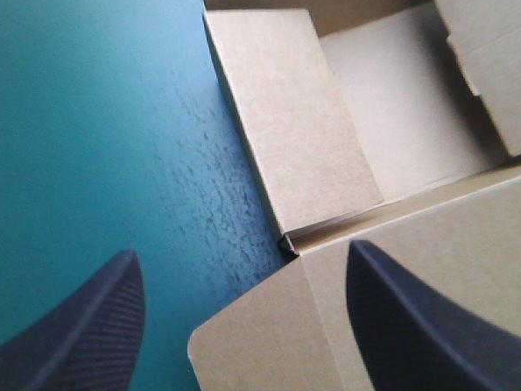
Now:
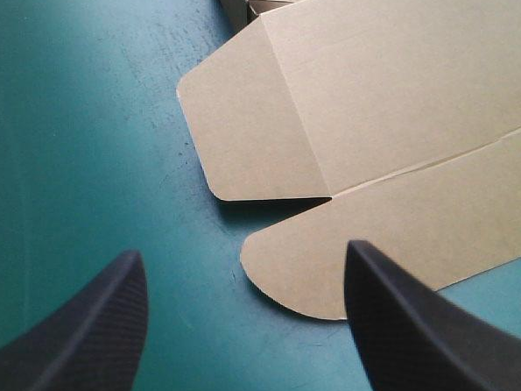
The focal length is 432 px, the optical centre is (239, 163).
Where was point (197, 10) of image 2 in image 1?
[205, 137]
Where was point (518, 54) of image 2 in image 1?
out of view
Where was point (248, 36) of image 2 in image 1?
[282, 282]
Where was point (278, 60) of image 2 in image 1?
[322, 321]
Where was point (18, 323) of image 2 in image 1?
out of view
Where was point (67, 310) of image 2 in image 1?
on the gripper
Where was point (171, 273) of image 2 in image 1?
out of view
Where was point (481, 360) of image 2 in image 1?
on the gripper
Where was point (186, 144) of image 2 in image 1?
hidden
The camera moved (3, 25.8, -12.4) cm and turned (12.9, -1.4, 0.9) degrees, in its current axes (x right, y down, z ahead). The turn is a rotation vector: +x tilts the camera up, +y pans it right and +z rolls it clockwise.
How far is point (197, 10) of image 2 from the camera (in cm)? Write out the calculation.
Same point in image 1: (205, 137)
Lens distortion: small
Corrected for the turn = (205, 137) rotated by (-12.9, 1.4, -0.9) degrees = (216, 235)
Parallax in y = 235 - 10 = 225 px
Pixels from centre = 235 - 163 = 72 px
Depth = (focal length * move down - pixels from centre * move ahead) / parallax = (432 * 25.8 - 72 * (-12.4)) / 225 = (11145.6 - (-892.8)) / 225 = 12038.4 / 225 = 53.5 cm
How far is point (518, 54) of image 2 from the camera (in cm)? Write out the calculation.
Same point in image 1: out of view, so can't triangulate
Depth ≈ 39.7 cm
